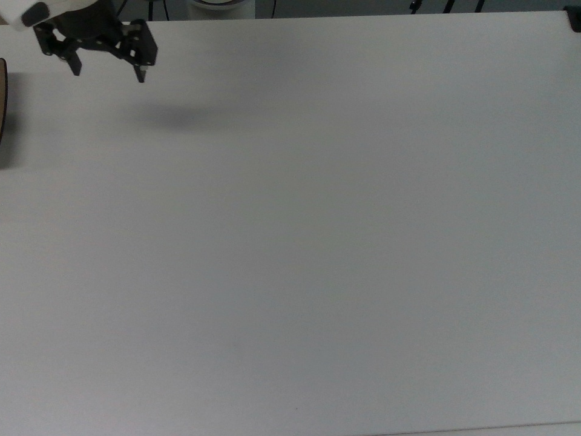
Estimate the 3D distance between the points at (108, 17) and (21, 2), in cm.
10.7
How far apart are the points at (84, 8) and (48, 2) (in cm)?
4.8
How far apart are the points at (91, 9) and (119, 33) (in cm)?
6.2
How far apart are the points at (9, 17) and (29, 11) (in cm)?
2.1
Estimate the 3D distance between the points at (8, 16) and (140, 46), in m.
0.166
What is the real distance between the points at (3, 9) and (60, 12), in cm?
6.3
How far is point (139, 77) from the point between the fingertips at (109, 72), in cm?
5.1
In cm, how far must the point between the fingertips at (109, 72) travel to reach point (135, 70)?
5.6
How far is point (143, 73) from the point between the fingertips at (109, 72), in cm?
5.7
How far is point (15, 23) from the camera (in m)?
0.575
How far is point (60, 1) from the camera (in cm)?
58.2
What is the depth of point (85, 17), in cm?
62.4
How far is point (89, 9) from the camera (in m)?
0.617
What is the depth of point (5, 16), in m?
0.571
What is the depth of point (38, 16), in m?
0.586
